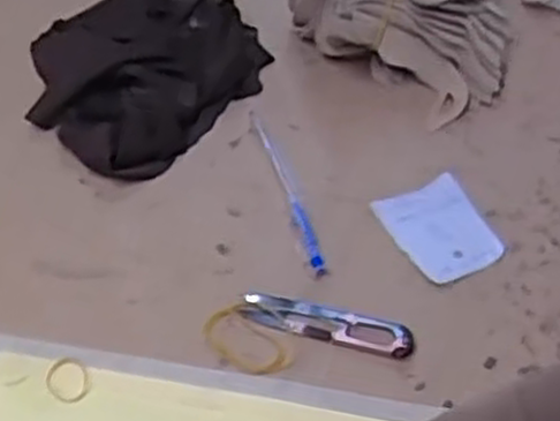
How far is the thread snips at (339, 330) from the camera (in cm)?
49.3
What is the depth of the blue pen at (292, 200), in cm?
54.8
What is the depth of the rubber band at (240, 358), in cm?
48.7
